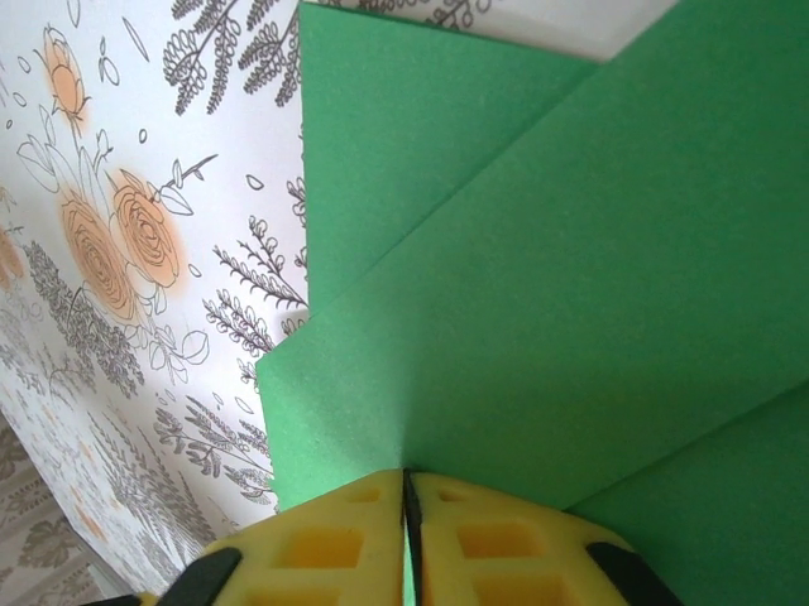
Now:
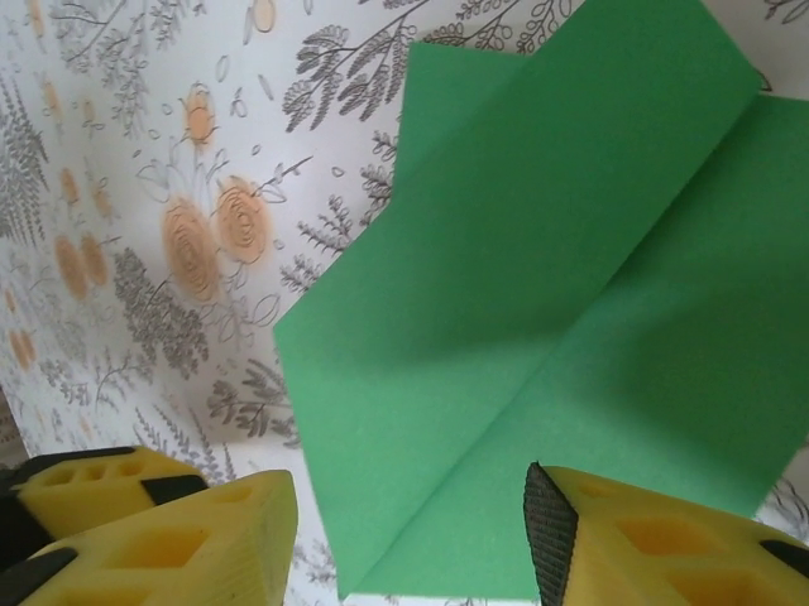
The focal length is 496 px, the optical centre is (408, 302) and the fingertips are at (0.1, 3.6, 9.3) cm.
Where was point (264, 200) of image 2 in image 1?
[167, 208]
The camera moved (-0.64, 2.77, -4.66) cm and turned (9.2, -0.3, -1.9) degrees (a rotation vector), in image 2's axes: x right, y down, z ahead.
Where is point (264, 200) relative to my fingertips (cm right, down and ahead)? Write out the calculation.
Same point in image 1: (167, 208)
Lens distortion: small
Without the rotation = (167, 208) rotated by (-9.2, 0.3, 1.9) degrees = (176, 281)
Shift in x = 176 - 264 = -88 px
Pixels from centre = 176 - 408 = -232 px
Depth = (focal length * move right - pixels from centre * move ahead) / shift = (496 * (-0.64) - (-232) * (-4.66)) / (-88) = (-317.44 - 1081.12) / (-88) = -1398.56 / (-88) = 15.9 cm
Right of the camera = (x - centre x) * depth / focal length = (264 - 408) * 15.9 / 496 = -4.6 cm
Down from the camera = (y - centre y) * depth / focal length = (200 - 302) * 15.9 / 496 = -3.3 cm
Offset = (right, down, depth) - fingertips = (-4.6, -3.3, 15.9) - (0.1, 3.6, 9.3) = (-4.7, -6.9, 6.6) cm
Is that point where the fingertips would close? no
